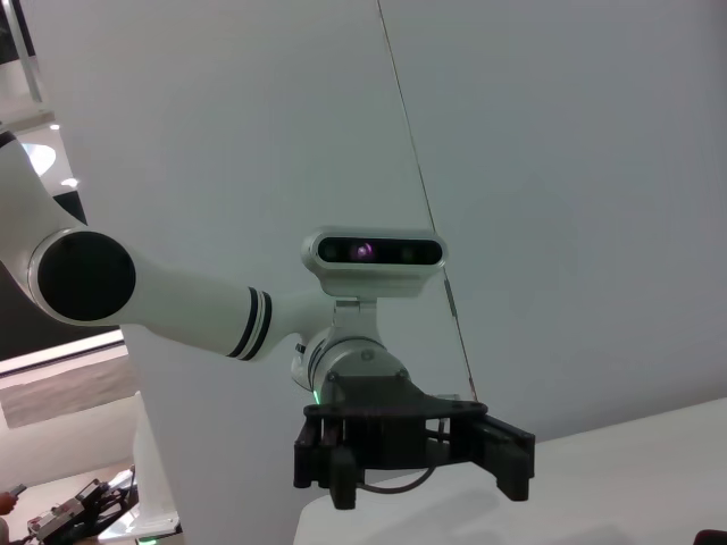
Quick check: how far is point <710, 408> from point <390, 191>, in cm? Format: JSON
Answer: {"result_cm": 43.0}
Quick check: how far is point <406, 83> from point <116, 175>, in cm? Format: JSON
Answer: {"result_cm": 34.0}
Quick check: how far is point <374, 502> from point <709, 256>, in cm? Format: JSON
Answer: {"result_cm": 46.3}
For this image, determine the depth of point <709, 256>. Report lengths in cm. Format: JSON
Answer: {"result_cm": 78.5}
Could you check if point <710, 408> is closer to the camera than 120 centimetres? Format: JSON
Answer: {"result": true}
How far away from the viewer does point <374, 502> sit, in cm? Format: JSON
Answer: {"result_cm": 71.6}
